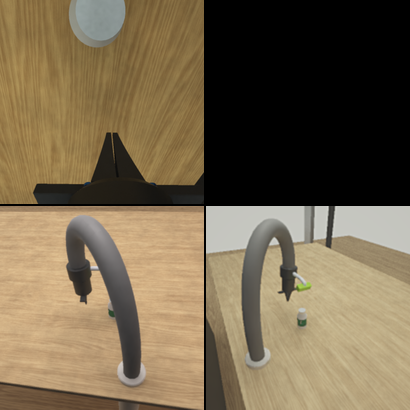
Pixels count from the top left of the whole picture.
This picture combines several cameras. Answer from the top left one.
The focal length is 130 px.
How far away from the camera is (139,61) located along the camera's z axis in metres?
0.189

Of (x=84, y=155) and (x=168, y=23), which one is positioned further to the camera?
(x=84, y=155)

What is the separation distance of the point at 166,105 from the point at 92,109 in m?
0.126

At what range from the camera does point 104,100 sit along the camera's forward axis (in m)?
0.212

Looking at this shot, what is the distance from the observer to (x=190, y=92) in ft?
0.732

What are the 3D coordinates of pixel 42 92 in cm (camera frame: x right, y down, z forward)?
(-8.8, -1.4, 19.4)

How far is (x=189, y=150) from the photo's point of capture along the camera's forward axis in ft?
0.958

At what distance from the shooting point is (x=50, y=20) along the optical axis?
0.507 feet

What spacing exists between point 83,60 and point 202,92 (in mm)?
202

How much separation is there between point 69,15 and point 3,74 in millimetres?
134

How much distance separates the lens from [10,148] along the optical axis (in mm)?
235

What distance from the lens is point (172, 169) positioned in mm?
318

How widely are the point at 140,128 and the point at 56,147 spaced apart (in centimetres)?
16.0

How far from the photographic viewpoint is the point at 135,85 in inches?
8.12

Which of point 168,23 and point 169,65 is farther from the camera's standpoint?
point 169,65

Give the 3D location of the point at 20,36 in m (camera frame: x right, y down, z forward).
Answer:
(-0.098, -0.079, 0.158)
